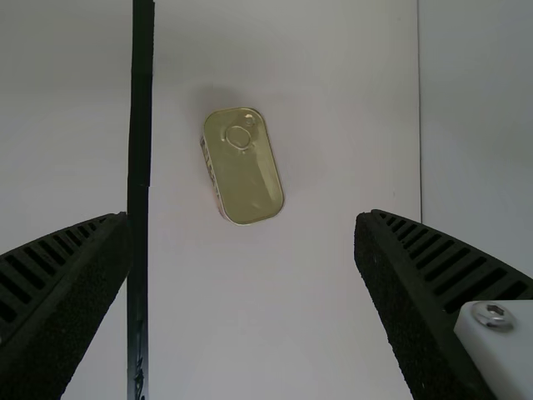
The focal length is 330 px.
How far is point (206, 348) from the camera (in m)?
0.312
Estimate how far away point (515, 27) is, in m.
0.284
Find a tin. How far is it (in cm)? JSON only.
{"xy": [243, 172], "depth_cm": 28.2}
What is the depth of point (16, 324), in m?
0.065
